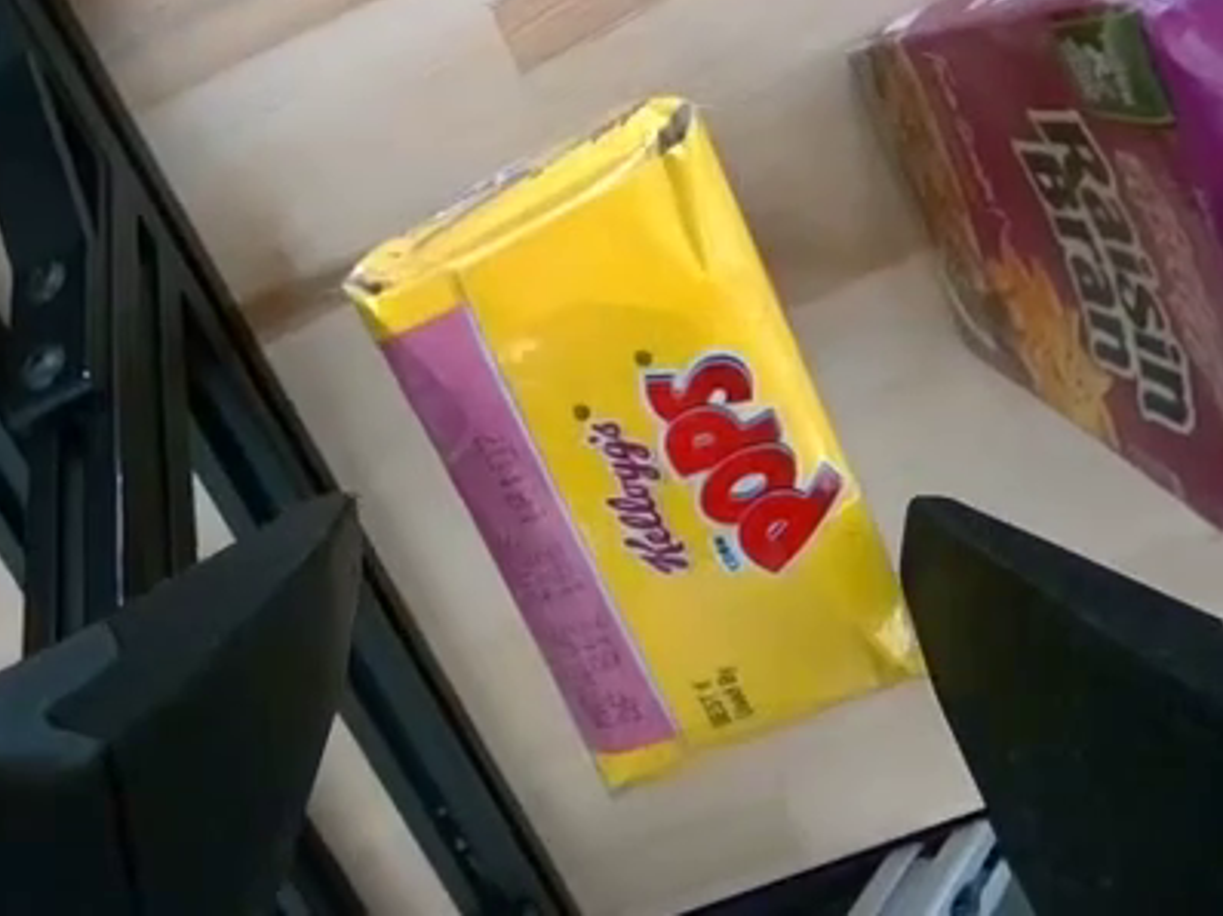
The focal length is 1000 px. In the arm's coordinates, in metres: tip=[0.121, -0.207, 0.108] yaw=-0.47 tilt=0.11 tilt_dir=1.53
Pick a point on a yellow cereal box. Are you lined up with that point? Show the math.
Yellow cereal box: pixel (637, 487)
Going straight down, the gripper lands at: (644, 524)
Offset right in the picture: about 0.000 m
Offset up in the picture: about 0.005 m
Picture right, in the arm's axes = (cos(yaw), sin(yaw)) = (cos(-0.47), sin(-0.47)) = (0.892, -0.453)
Picture up, in the arm's axes = (-sin(yaw), cos(yaw)) = (0.453, 0.892)
Move = offset right * picture right + offset up * picture up = 0.000 * (0.892, -0.453) + 0.005 * (0.453, 0.892) = (0.002, 0.004) m
New position = tip + move = (0.121, -0.207) + (0.002, 0.004) = (0.123, -0.203) m
Distance to move = sqrt(0.002^2 + 0.004^2) = 0.004 m
Lined up (within 0.02 m)? 0.004 < 0.02, so yes
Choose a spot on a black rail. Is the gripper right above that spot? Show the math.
Black rail: pixel (90, 394)
Going straight down, the gripper lands at: (644, 524)
Offset right in the picture: about -0.098 m
Offset up in the picture: about -0.003 m
Picture right, in the arm's axes = (cos(yaw), sin(yaw)) = (cos(-0.47), sin(-0.47)) = (0.892, -0.453)
Picture up, in the arm's axes = (-sin(yaw), cos(yaw)) = (0.453, 0.892)
Move = offset right * picture right + offset up * picture up = -0.098 * (0.892, -0.453) + (-0.003) * (0.453, 0.892) = (-0.089, 0.042) m
New position = tip + move = (0.121, -0.207) + (-0.089, 0.042) = (0.032, -0.165) m
Distance to move = sqrt((-0.089)^2 + 0.042^2) = 0.098 m
Lined up (within 0.02 m)? 0.098 >= 0.02, so no
